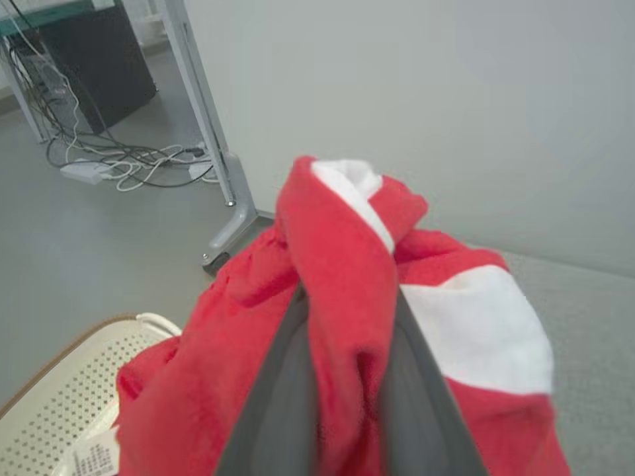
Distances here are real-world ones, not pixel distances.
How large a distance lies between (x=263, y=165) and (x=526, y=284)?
1.974 ft

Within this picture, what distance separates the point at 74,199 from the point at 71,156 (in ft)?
1.184

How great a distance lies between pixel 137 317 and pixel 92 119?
129.6 centimetres

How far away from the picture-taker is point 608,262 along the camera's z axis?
486 millimetres

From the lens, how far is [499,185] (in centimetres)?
50.0

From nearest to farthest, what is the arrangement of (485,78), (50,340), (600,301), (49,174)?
(600,301), (485,78), (50,340), (49,174)

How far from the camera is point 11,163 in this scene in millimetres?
1473

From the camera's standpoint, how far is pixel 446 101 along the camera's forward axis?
459 mm

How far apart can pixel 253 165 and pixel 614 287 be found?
2.246 feet

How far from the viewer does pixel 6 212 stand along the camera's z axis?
118.9cm

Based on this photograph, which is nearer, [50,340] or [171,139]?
[50,340]

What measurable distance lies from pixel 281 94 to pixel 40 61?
1.318m

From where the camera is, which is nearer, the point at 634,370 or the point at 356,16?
the point at 634,370

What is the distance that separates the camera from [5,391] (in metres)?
0.694

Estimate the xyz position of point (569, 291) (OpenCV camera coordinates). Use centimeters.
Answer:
(21.5, 4.6, 25.2)

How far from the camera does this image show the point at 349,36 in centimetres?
46.9

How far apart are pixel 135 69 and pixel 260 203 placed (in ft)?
4.045

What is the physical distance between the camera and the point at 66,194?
1.211 m

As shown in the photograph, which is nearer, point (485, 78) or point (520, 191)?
point (485, 78)

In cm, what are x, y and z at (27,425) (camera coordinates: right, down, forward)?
(-41.0, 26.6, 48.5)

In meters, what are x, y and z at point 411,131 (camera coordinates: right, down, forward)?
(0.155, -0.176, 0.518)

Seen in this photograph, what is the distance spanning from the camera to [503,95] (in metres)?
0.415

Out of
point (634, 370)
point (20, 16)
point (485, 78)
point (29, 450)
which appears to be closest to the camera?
point (634, 370)
